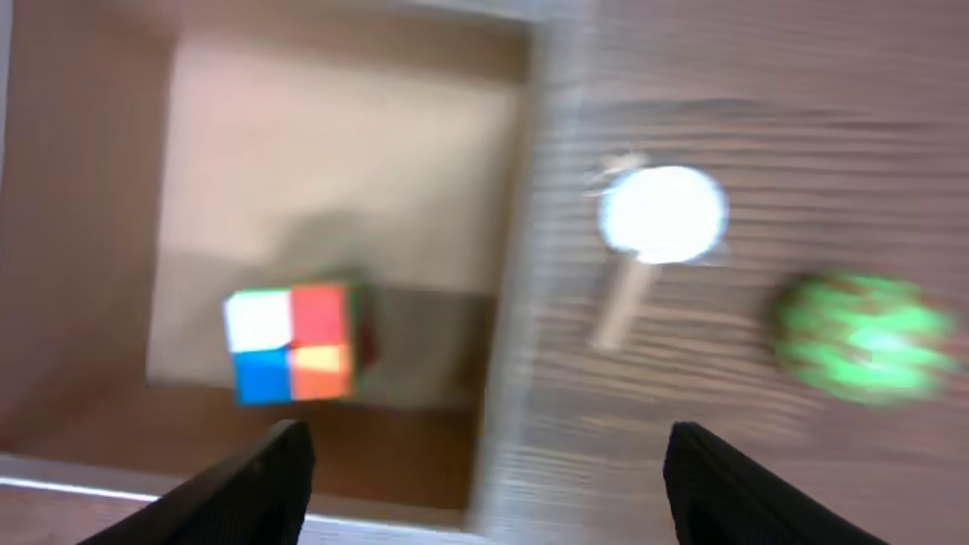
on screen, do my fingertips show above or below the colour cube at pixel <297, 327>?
below
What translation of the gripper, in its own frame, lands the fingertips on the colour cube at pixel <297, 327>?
8.1 centimetres to the left, 4.1 centimetres down, 11.3 centimetres forward
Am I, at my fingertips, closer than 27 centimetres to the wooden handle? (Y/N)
Y
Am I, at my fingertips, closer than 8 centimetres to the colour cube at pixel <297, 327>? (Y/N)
N
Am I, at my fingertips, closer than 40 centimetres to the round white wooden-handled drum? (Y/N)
Y
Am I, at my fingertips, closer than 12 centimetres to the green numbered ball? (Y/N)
N
